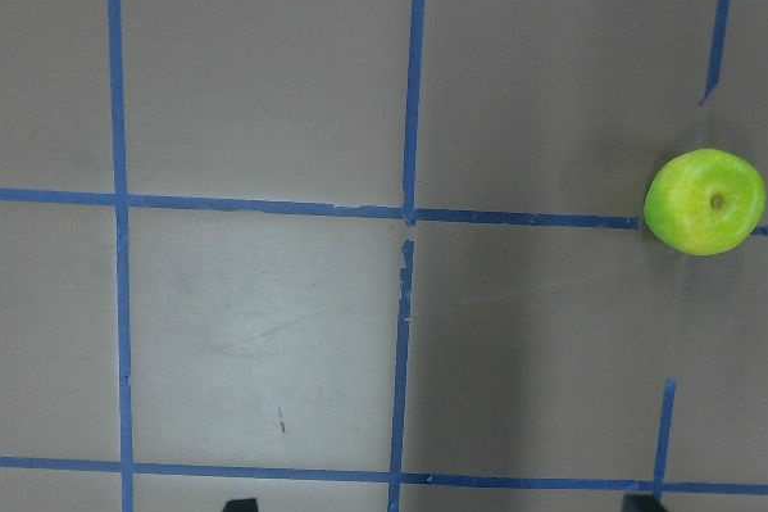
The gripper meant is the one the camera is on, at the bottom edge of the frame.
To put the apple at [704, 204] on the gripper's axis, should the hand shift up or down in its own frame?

up

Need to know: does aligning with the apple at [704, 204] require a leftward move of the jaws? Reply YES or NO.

NO

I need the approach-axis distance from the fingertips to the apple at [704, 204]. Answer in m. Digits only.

0.29

